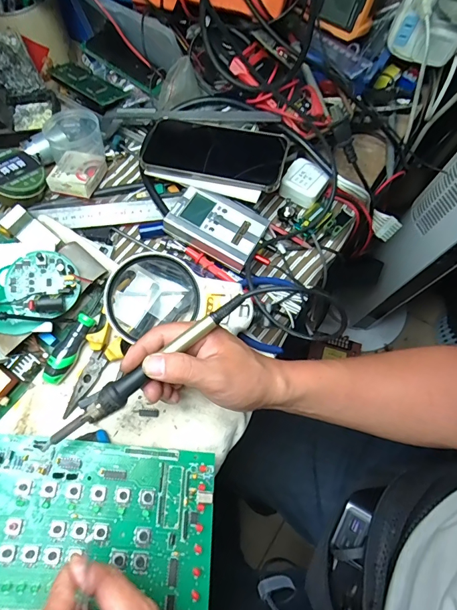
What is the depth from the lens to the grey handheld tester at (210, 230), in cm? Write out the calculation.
Edge pixels: (174, 205), (256, 250)
Real span parallel to the image plane ≈ 10.7 cm
Apparent span = √((256 - 174)² + (250 - 205)²) = 94 px
Focal length ≈ 390 px
Depth = focal length × real span / apparent span = 390 × 10.7 / 94 = 44.4 cm
